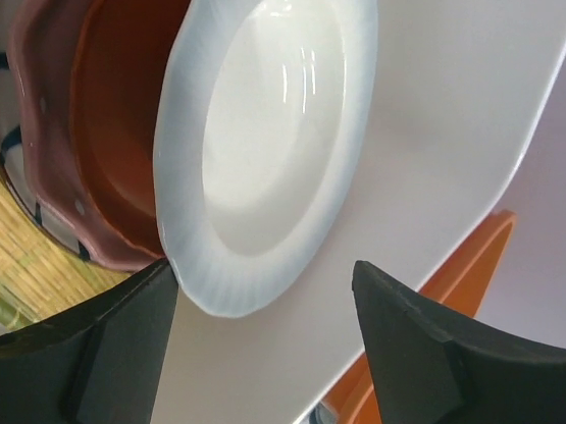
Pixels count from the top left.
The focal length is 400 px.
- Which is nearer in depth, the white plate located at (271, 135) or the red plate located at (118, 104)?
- The red plate is the nearer one.
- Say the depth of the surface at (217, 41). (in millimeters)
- The surface at (217, 41) sits about 125 mm away.
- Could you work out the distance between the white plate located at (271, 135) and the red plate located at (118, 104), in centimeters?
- Looks like 8.8 cm.
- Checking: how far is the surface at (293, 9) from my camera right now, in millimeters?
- 184 mm.
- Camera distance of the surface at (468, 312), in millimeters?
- That's 616 mm.
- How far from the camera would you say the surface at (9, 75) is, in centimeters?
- Around 13.4 cm.
